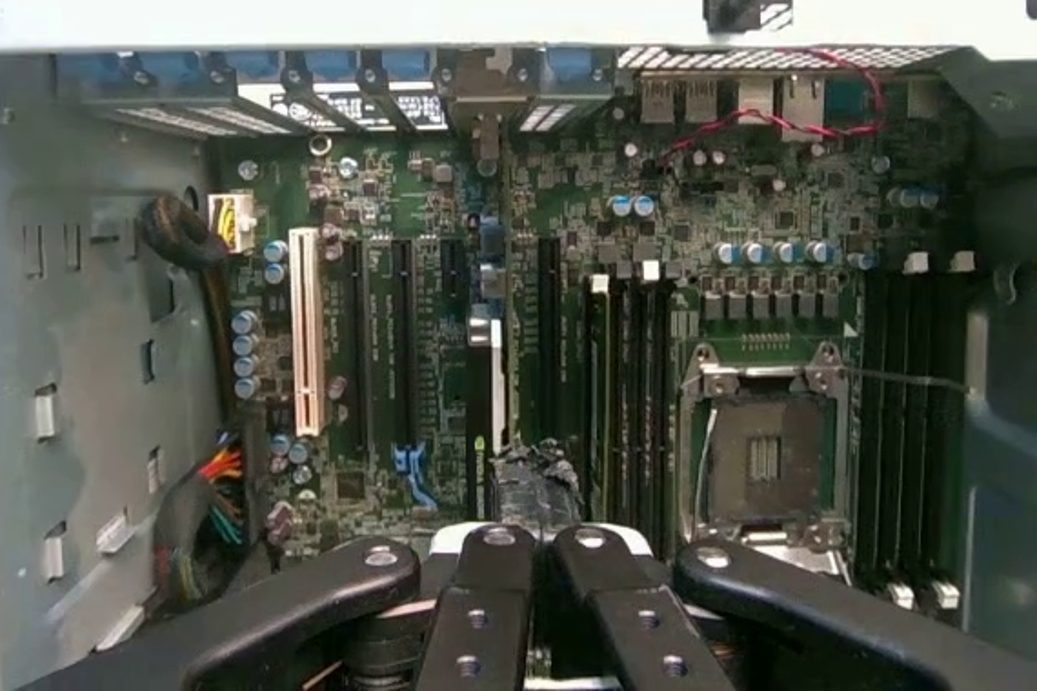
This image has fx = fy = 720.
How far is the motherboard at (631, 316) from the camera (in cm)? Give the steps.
True size ≈ 27.8 cm
Endpoints: (236, 318), (880, 315)
Apparent size = √((880 - 236)² + (318 - 315)²) = 644 px
Distance from the camera = focal length · true size / apparent size = 720 · 27.8 / 644 = 31.1 cm
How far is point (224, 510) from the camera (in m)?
0.274
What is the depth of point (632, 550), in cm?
11.3
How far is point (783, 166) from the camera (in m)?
0.307
